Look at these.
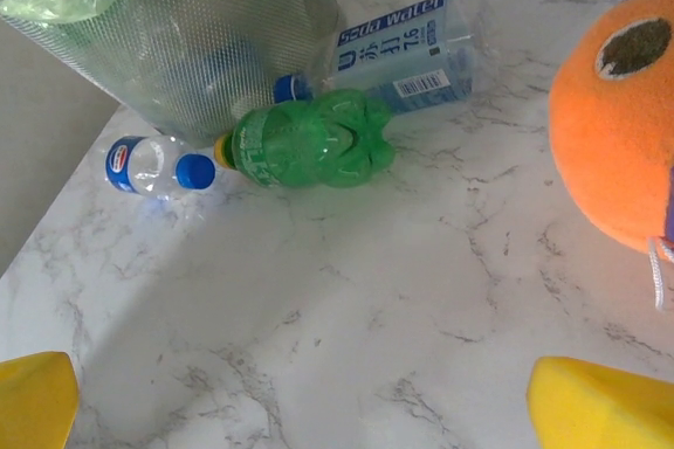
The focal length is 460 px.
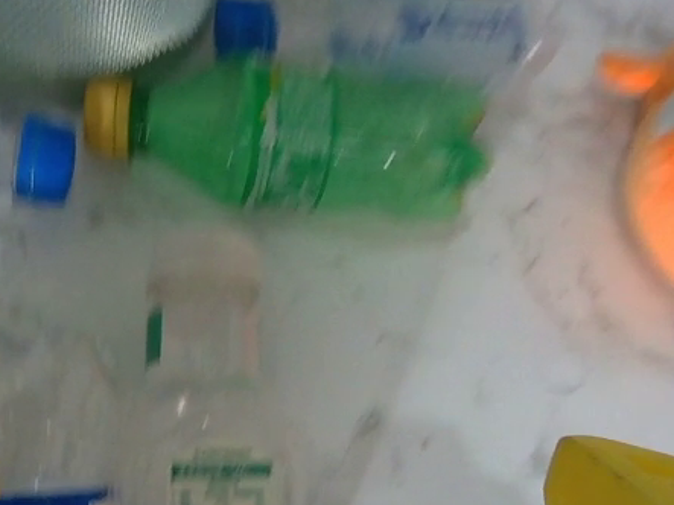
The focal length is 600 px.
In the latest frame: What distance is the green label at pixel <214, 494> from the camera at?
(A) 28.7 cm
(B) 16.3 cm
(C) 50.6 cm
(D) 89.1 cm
B
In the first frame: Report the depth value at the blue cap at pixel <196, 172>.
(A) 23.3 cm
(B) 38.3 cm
B
